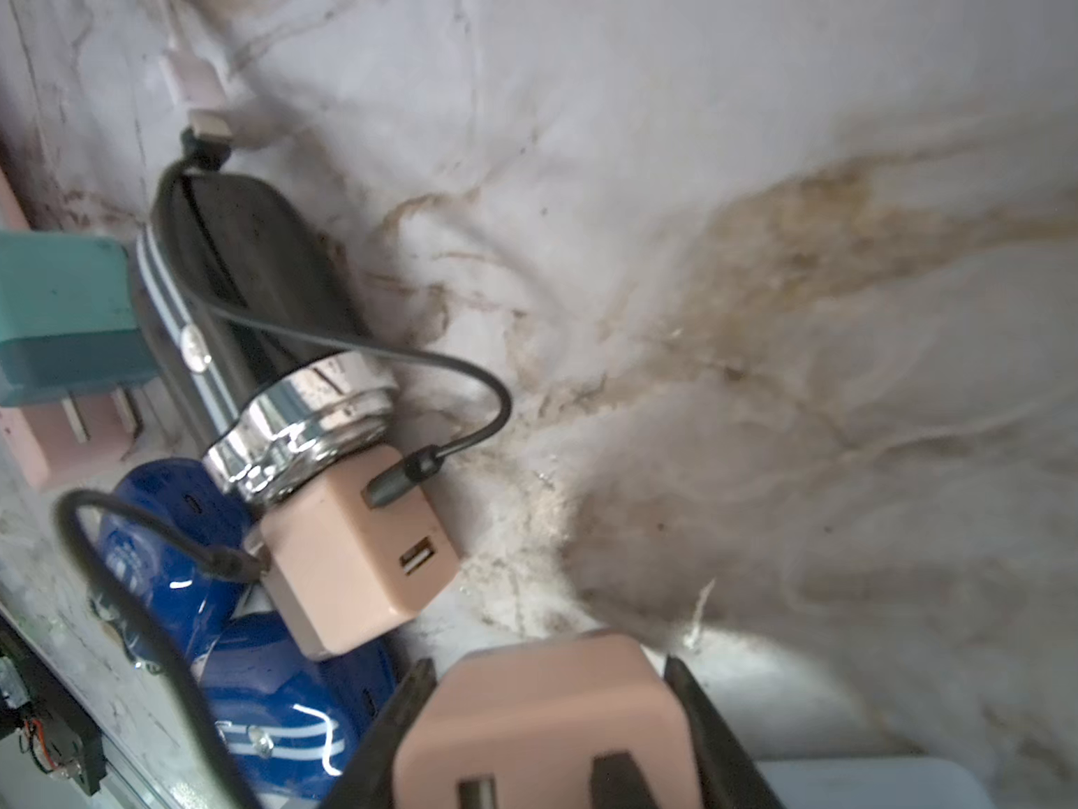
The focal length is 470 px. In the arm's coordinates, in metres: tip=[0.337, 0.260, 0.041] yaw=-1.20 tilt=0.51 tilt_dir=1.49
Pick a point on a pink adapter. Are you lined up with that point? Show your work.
Pink adapter: pixel (544, 705)
Spot straight below the gripper: (595, 614)
Error right in the image ≈ 0.011 m, after correcting for the viewing angle (in raw pixels, the point is left of the landing spot)
Error up in the image ≈ 0.023 m, after correcting for the viewing angle (in raw pixels, the point is below the landing spot)
Image right, in the arm's axes = (cos(yaw), sin(yaw)) = (cos(-1.20), sin(-1.20)) = (0.362, -0.932)
Image up, in the arm's axes = (-sin(yaw), cos(yaw)) = (0.932, 0.362)
Move = error right × image right + error up × image up = 0.011 × (0.362, -0.932) + 0.023 × (0.932, 0.362) = (0.025, -0.002) m
Target = tip + move = (0.337, 0.260) + (0.025, -0.002) = (0.362, 0.258) m
Length of the move = √(0.025² + (-0.002)²) = 0.025 m
Lined up (within 0.02 m)? 0.025 ≥ 0.02, so no
